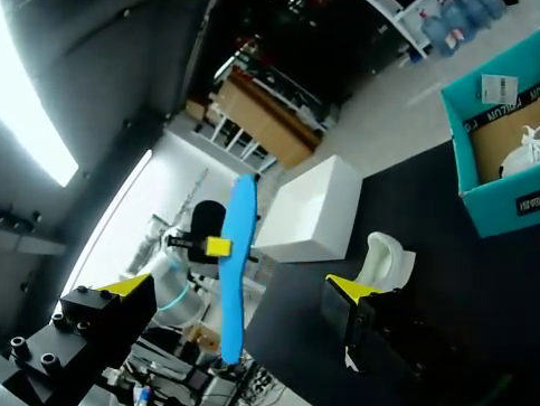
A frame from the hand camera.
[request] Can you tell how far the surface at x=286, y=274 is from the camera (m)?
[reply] roughly 0.89 meters
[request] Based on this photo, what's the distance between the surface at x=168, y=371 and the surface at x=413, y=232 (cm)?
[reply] roughly 239 centimeters
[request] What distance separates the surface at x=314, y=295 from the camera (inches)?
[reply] roughly 27 inches
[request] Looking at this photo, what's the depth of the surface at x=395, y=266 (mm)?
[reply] roughly 417 millimeters
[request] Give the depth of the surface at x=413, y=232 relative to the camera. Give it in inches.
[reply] roughly 19 inches
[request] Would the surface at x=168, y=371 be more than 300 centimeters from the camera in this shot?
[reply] no
